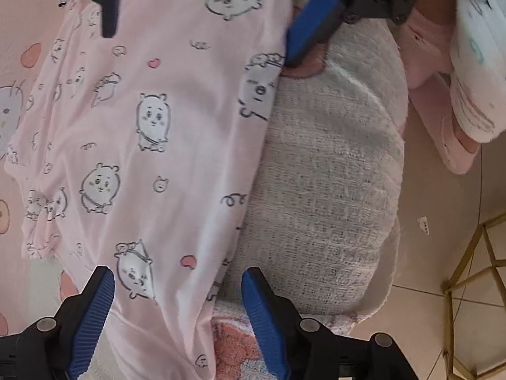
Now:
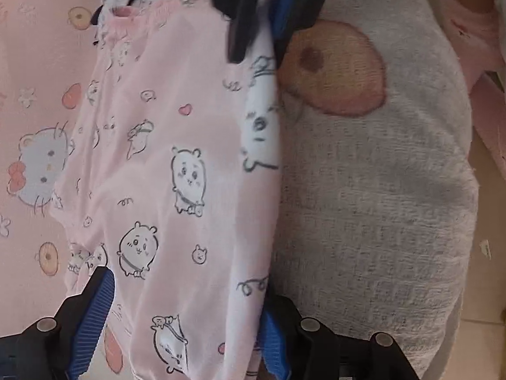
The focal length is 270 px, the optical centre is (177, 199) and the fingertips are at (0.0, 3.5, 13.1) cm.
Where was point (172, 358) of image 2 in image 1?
[134, 284]
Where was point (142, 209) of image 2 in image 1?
[105, 151]
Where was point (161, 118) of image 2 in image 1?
[129, 70]
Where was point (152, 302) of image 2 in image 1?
[115, 232]
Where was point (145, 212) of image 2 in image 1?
[107, 154]
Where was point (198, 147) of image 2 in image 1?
[165, 92]
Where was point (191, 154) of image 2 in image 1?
[158, 98]
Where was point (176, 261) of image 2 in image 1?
[138, 192]
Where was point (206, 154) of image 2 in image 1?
[171, 98]
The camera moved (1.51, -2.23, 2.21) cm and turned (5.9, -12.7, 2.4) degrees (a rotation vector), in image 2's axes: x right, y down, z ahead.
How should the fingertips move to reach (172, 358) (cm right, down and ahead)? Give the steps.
Same point in image 1: (134, 284)
Lens distortion: too large to triangulate
Depth by eye ≈ 14.2 cm
Right of the camera ≈ -0.3 cm
Down from the camera ≈ 9.6 cm
From the fingertips = (right, down, depth) - fingertips = (-0.3, 9.6, 14.2) - (0.0, 3.5, 13.1) = (-0.3, 6.1, 1.1) cm
Between the fingers? no
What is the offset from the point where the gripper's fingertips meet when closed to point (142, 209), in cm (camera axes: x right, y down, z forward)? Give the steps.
Same point in image 1: (105, 151)
Lens distortion: small
Without the rotation = (105, 151) rotated by (-5.9, 12.7, -2.4) degrees = (166, 182)
Disparity in y = 182 - 209 = -27 px
Pixels from centre = 182 - 199 = -17 px
Depth = (focal length · move down - pixels from centre · move ahead) / disparity = (270 · (-2.23) - (-17) · 2.21) / (-27) = (-602.1 - (-37.57)) / (-27) = -564.53 / (-27) = 20.9 cm
Right of the camera = (x - centre x) · depth / focal length = (142 - 177) · 20.9 / 270 = -2.7 cm
Down from the camera = (y - centre y) · depth / focal length = (209 - 199) · 20.9 / 270 = 0.8 cm
From the fingertips = (right, down, depth) - fingertips = (-2.7, 0.8, 20.9) - (0.0, 3.5, 13.1) = (-2.7, -2.7, 7.8) cm
Between the fingers? no
